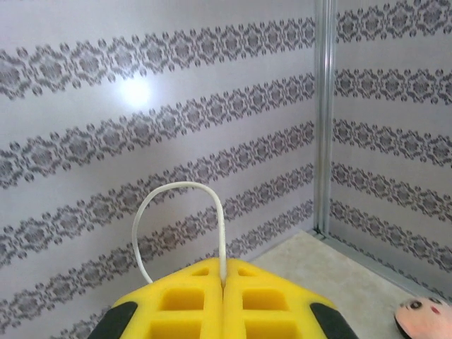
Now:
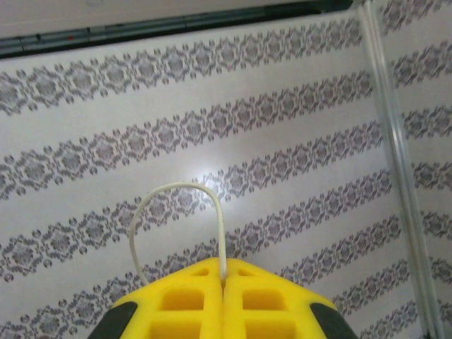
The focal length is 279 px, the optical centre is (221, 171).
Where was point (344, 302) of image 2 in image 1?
[254, 197]
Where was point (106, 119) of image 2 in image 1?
out of view
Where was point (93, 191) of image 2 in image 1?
out of view
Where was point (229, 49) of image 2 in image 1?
out of view
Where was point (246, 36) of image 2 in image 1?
out of view
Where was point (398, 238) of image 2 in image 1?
[310, 144]
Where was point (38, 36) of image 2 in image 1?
out of view
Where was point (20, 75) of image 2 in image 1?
out of view
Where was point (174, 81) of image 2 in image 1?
out of view
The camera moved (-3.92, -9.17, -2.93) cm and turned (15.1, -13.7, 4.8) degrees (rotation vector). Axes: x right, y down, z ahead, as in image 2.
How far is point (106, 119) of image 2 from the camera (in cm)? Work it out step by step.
In image 1: out of view, so can't triangulate
Depth ≈ 51.8 cm
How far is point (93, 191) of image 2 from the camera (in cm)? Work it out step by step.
In image 1: out of view, so can't triangulate
Depth ≈ 51.2 cm
